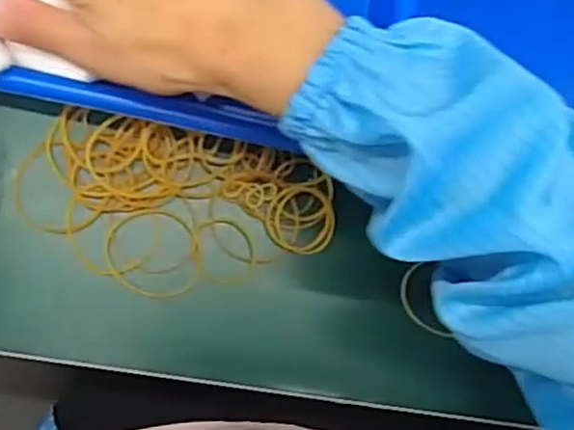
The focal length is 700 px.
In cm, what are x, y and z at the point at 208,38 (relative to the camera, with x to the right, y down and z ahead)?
(-3.1, -7.0, 27.4)

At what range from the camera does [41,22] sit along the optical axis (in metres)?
0.292

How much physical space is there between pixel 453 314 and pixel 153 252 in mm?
152

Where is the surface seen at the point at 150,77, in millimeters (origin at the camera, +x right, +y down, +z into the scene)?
(-56, -57, 287)

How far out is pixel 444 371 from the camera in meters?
0.369

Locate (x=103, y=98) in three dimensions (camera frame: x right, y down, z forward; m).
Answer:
(-0.088, -0.056, 0.331)

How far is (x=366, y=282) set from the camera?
1.285 ft

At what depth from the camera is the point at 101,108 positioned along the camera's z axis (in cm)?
33.3

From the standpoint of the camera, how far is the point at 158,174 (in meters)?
0.344

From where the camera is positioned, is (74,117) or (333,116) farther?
(74,117)

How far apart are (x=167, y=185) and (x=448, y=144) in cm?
15.3

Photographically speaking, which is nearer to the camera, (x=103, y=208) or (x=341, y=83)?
(x=341, y=83)

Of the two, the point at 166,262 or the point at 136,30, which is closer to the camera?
the point at 136,30

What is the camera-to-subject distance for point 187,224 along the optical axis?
1.149 ft

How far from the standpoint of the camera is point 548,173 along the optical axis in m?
0.246

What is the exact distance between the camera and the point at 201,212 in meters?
0.355

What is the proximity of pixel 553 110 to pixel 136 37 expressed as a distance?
0.161 metres

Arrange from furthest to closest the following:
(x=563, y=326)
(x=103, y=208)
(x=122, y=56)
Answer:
(x=103, y=208)
(x=122, y=56)
(x=563, y=326)

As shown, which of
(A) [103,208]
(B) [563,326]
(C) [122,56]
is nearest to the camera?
(B) [563,326]

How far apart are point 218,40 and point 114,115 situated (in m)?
0.088

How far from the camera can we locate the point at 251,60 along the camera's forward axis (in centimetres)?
26.8

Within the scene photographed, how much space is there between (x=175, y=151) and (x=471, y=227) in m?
0.160
